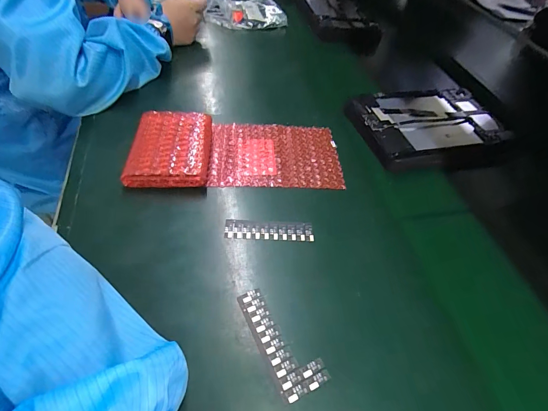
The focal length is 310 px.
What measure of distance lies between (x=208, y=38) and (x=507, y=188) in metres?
0.644

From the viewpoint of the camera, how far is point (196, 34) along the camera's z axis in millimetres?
623

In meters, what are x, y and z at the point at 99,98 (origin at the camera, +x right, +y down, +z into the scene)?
(-0.250, -0.153, 0.449)

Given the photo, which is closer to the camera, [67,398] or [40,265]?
[67,398]

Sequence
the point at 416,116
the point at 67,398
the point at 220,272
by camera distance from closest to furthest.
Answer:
the point at 67,398 → the point at 220,272 → the point at 416,116

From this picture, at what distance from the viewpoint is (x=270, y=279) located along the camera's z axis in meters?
0.318

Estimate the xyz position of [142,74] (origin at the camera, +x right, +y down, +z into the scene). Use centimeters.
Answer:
(-22.2, -22.1, 52.7)

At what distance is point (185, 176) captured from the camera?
1.209 feet

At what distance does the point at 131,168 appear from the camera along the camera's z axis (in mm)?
365

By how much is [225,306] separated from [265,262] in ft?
0.198

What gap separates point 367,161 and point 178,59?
0.428m

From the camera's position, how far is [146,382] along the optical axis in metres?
0.204

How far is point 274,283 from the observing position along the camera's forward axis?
317mm

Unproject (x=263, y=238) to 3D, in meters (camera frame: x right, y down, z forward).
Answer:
(-0.012, 0.037, 0.350)

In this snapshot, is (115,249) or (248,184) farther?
(248,184)

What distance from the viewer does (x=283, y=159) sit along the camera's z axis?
42.6 cm

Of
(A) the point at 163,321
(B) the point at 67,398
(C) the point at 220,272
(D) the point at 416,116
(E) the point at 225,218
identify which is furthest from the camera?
(D) the point at 416,116

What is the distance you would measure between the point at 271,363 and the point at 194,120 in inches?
12.48

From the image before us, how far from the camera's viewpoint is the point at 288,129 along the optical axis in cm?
46.7

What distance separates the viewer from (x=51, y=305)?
0.229m

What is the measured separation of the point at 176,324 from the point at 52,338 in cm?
9.5

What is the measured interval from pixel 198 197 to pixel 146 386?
22.2cm

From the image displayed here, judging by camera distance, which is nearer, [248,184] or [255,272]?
[255,272]
